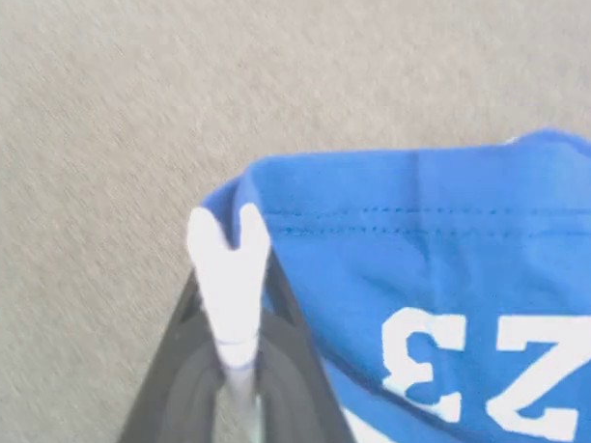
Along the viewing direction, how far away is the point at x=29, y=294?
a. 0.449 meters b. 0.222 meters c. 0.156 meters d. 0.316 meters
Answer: b. 0.222 meters
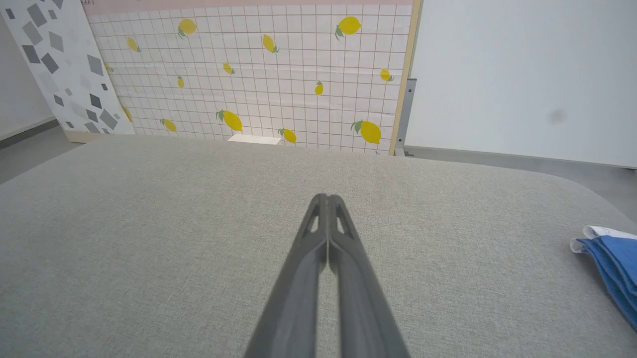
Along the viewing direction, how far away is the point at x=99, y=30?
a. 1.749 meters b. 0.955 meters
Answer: b. 0.955 meters
